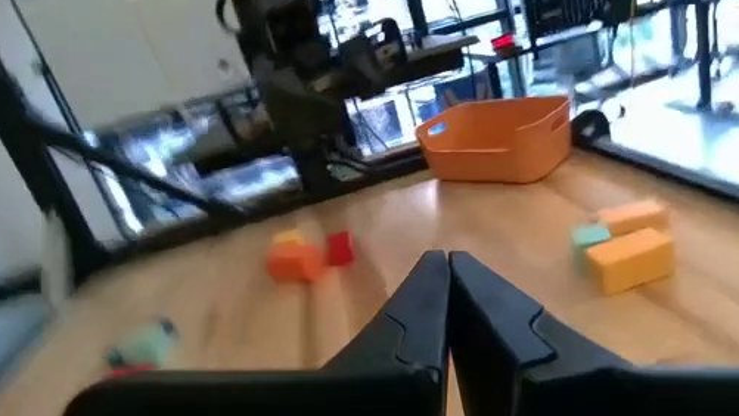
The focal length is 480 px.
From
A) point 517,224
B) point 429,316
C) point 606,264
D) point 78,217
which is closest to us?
point 429,316

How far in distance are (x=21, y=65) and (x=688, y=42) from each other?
4.599m

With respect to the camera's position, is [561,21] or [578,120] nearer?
[578,120]

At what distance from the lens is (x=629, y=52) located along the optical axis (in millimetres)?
3417

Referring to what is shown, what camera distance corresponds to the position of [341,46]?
41.2 centimetres

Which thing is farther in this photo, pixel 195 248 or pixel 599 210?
pixel 195 248

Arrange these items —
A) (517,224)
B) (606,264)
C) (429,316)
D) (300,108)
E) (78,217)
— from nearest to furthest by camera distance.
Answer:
1. (429,316)
2. (606,264)
3. (300,108)
4. (517,224)
5. (78,217)

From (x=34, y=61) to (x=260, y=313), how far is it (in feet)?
11.150

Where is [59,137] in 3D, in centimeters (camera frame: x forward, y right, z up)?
(68.0, -41.9, 9.6)

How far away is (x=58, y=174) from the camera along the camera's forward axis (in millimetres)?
699

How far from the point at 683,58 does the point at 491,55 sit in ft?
6.879

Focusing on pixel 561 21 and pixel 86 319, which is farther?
pixel 561 21

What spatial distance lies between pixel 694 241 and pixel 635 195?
11.0cm

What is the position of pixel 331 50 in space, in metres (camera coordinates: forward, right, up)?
(0.428, -0.033, 0.140)

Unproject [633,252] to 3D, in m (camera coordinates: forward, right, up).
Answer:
(0.352, 0.201, -0.034)

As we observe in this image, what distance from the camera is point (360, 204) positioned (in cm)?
70.3

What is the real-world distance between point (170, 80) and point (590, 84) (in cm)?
294.4

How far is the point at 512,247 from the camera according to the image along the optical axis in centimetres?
47.1

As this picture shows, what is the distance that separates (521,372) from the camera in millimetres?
58

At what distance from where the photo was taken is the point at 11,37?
303.3cm

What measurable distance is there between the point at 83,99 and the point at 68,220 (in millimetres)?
2829

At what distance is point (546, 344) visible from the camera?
6.3cm

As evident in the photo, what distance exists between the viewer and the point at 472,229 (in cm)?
52.9
